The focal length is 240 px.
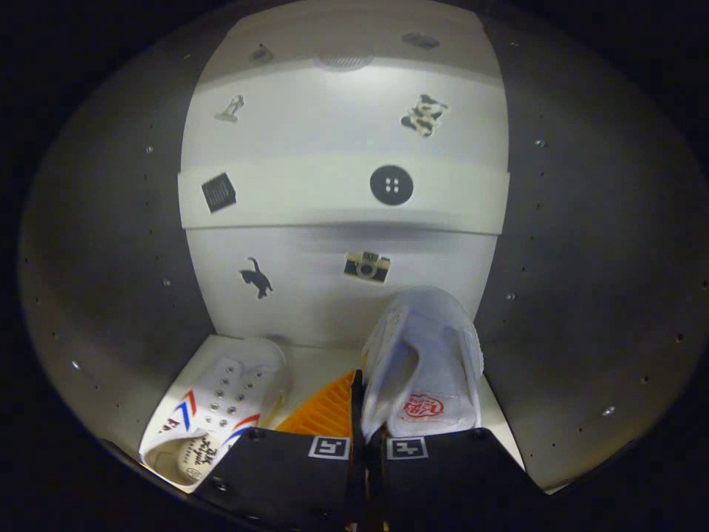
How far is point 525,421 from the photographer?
0.12 m

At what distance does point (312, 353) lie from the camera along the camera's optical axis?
26.8cm

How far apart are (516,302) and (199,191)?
33.5cm

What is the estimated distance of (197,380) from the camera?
0.16 meters

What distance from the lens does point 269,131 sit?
18.5 cm

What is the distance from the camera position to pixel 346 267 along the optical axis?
237mm

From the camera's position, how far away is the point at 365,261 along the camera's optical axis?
233 millimetres

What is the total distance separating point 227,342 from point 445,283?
0.909ft

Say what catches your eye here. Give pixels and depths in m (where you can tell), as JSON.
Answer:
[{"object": "sticker-covered back panel", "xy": [345, 199], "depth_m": 0.210}, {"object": "shoe cabinet", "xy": [117, 280]}, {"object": "white shoe", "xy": [425, 362]}]

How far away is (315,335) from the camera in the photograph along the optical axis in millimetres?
275

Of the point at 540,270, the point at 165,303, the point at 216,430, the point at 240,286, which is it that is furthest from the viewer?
the point at 240,286

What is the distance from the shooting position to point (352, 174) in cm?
20.0

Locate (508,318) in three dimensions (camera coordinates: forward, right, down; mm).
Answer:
(191, 145, 57)

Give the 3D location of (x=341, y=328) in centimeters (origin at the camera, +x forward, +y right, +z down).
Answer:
(26.9, -1.6, 8.2)

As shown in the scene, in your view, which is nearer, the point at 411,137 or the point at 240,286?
the point at 411,137

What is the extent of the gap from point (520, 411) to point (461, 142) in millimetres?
287

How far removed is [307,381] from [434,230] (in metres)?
0.22
